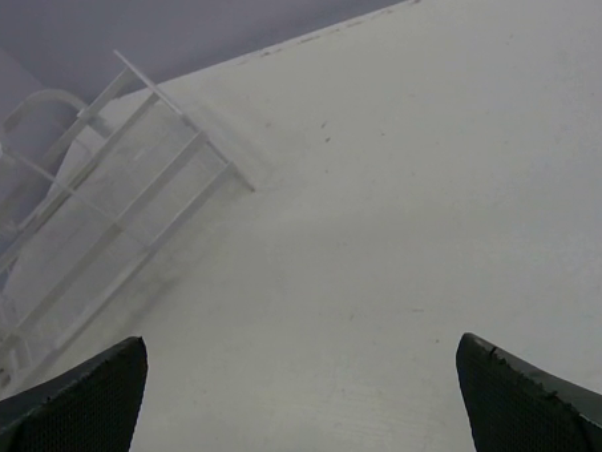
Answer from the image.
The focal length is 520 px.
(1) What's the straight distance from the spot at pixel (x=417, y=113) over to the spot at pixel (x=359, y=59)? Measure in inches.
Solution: 5.4
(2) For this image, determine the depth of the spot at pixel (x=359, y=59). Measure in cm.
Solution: 64.9
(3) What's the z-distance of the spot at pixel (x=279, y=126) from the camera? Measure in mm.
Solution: 661
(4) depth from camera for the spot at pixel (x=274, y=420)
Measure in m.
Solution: 0.448
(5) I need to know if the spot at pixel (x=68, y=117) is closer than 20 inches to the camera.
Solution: no
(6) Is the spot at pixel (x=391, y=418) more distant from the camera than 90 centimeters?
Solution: no
